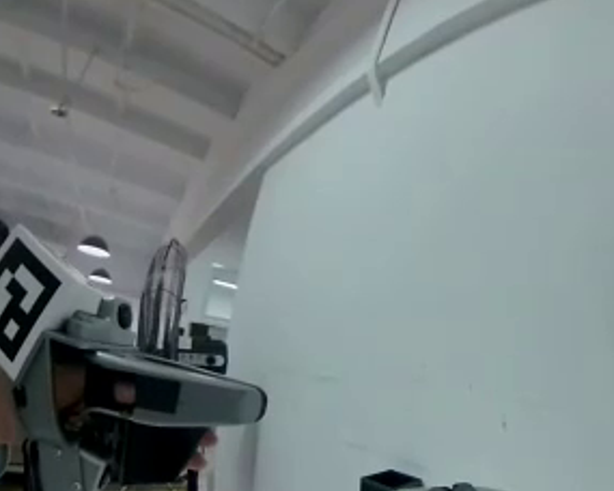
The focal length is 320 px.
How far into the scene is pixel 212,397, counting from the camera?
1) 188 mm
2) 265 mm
1

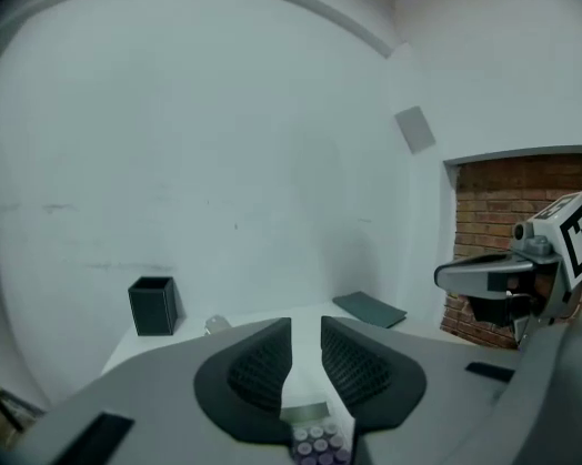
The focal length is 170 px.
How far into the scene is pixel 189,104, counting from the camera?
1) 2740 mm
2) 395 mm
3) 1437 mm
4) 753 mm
2

